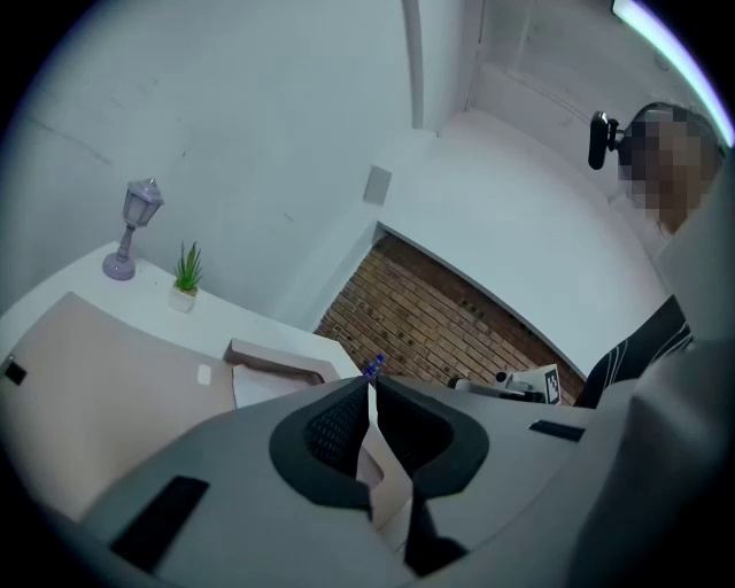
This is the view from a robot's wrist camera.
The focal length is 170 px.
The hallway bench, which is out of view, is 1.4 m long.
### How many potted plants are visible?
One potted plant.

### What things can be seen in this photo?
There is a lantern-shaped lamp, a potted plant, a white surface, an open tray or box, a brick-patterned floor, a gripper and a person with a blurred face.

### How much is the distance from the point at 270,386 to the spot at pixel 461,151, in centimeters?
165.5 cm

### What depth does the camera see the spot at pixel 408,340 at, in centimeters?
102.6 cm

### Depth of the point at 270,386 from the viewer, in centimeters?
27.0 cm

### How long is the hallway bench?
The hallway bench is 1.4 m long.

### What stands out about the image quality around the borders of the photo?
Dark corners and fisheye distortion.

